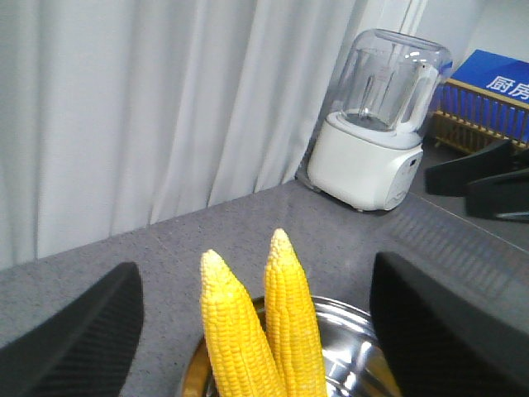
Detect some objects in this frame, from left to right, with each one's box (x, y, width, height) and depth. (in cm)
white curtain: [0, 0, 355, 268], 54.8 cm
metal bowl: [176, 296, 225, 101], 40.1 cm
yellow corn cob: [201, 250, 85, 147], 31.1 cm
yellow corn cob: [264, 229, 63, 168], 35.5 cm
white blender: [307, 29, 144, 181], 83.8 cm
yellow basket: [433, 79, 96, 75], 125.4 cm

